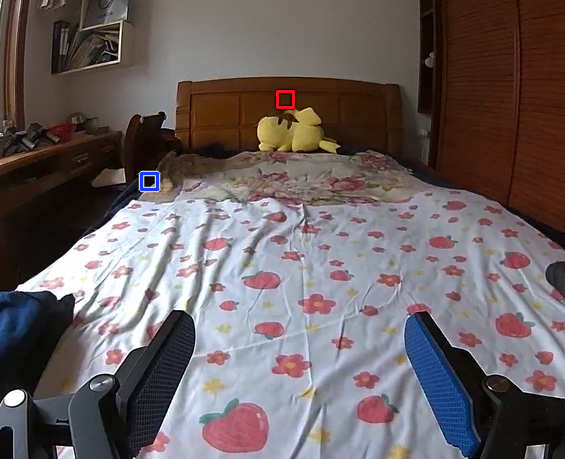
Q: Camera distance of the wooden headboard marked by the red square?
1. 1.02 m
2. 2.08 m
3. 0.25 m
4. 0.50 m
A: 2. 2.08 m
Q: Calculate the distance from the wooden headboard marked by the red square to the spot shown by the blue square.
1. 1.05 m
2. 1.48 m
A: 1. 1.05 m
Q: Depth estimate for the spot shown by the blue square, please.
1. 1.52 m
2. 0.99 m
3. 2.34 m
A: 1. 1.52 m
